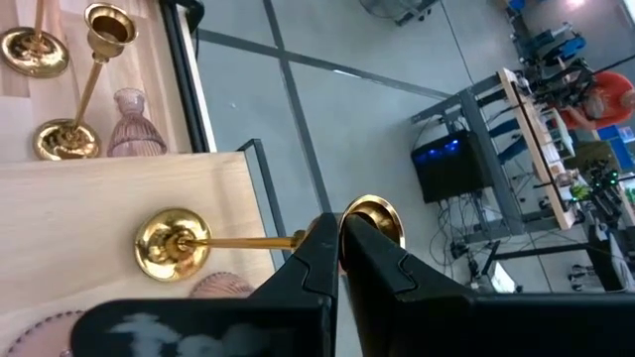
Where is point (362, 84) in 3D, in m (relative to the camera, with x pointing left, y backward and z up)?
(-0.375, -2.599, 0.733)

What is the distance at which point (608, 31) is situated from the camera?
4.096m

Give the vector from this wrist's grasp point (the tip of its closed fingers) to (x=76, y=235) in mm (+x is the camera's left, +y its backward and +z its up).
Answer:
(200, -145, -28)

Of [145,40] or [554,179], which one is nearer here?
[145,40]

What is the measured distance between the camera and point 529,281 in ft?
10.523

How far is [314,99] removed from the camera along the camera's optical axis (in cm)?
212.9

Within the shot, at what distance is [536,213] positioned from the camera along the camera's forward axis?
2.570m

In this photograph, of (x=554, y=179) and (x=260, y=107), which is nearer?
(x=260, y=107)

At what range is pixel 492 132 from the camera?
2670 millimetres

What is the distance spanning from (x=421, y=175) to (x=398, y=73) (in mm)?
1044

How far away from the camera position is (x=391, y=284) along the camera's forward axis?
0.064 m

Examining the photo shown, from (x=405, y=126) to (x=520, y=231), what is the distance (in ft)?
3.984

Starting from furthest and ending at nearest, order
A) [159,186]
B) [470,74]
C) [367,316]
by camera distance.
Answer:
[470,74], [159,186], [367,316]

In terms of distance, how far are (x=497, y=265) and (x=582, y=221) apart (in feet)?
2.404

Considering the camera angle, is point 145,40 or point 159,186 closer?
point 159,186

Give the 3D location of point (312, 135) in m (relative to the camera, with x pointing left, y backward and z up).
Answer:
(0.023, -2.005, 0.252)

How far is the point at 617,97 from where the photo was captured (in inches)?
89.50

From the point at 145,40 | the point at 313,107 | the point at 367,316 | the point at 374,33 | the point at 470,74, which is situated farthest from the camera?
the point at 470,74

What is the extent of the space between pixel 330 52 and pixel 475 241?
192.8 cm

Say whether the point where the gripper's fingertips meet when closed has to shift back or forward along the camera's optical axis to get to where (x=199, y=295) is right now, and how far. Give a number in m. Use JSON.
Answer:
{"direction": "forward", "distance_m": 0.189}

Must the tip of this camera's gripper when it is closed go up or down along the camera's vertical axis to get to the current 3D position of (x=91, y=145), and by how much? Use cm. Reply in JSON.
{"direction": "up", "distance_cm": 5.8}

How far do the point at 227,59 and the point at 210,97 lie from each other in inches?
11.49

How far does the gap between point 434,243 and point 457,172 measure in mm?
585

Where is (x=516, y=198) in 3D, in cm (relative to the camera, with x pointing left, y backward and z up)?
(-167.0, -268.0, -18.8)

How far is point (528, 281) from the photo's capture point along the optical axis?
10.523ft

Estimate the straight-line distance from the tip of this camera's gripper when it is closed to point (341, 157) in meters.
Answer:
2.036

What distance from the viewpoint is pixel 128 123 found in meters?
0.402
